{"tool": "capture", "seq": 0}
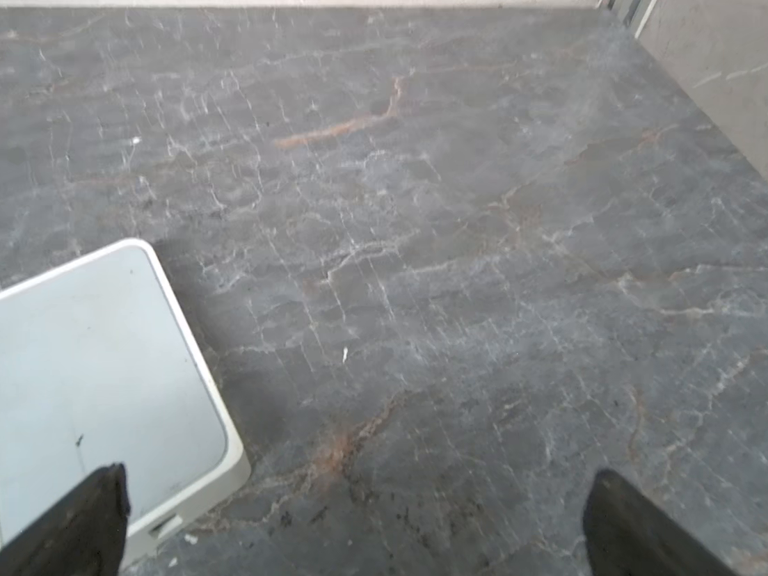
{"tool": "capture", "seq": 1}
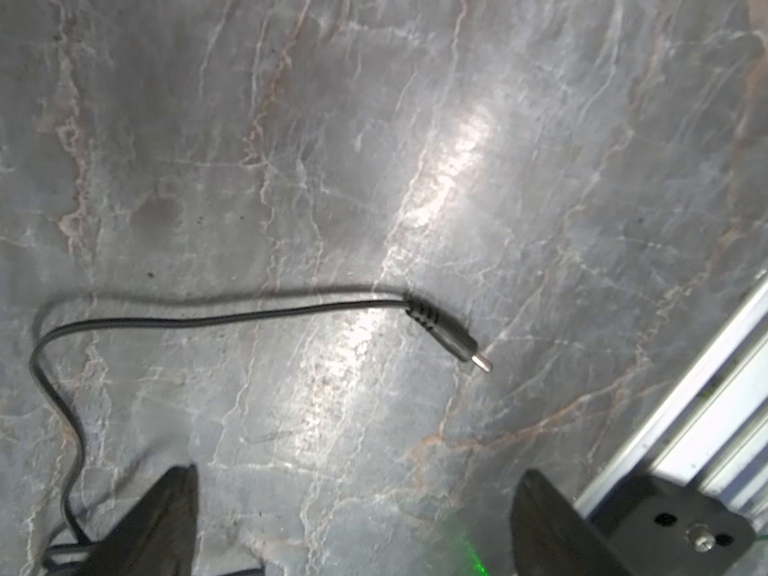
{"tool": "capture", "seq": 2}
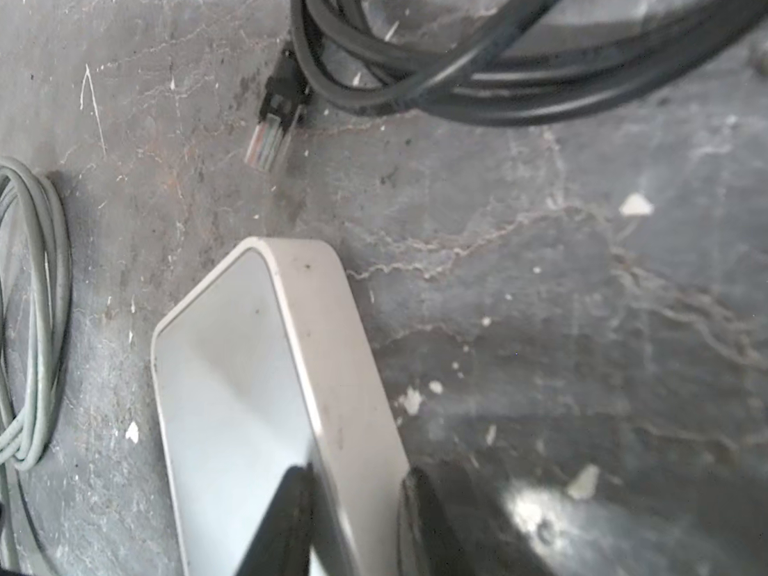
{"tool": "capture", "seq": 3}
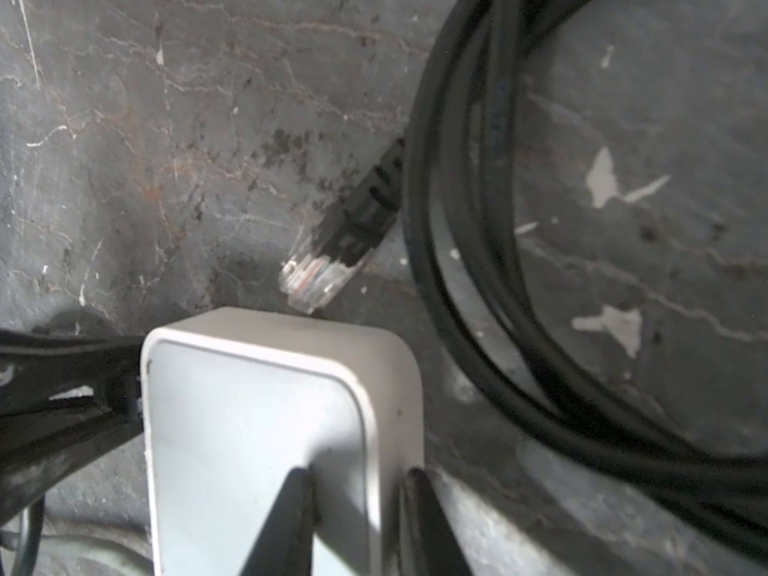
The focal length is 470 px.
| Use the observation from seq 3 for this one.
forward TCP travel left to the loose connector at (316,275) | 0.028 meters |
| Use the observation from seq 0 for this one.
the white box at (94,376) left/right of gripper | Left |
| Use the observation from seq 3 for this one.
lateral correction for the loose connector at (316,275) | Left: 0.008 meters |
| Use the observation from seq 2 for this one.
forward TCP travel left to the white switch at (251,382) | 0.018 meters |
